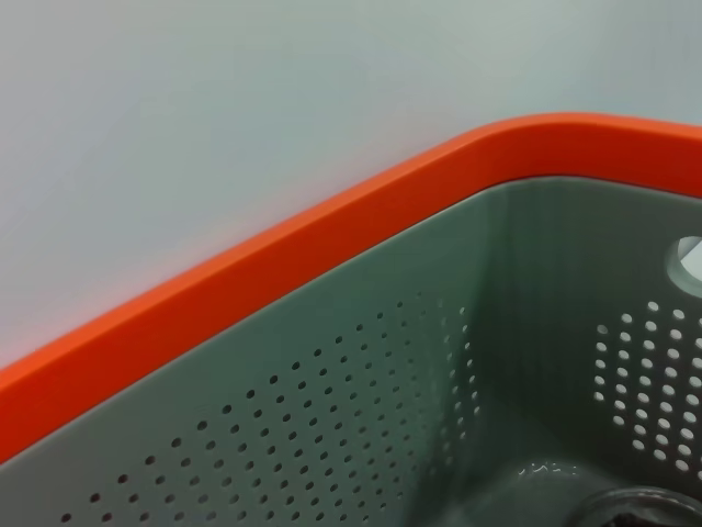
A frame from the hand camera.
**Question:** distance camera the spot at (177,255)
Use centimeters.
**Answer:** Its depth is about 22.0 centimeters.

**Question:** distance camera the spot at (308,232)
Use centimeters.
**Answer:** Its depth is about 23.3 centimeters.

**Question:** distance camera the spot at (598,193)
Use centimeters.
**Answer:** Its depth is about 26.1 centimeters.

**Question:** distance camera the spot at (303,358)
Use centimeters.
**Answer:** Its depth is about 25.0 centimeters.

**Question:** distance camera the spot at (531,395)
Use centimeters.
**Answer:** Its depth is about 32.6 centimeters.

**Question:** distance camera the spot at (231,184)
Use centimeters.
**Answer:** Its depth is about 22.5 centimeters.

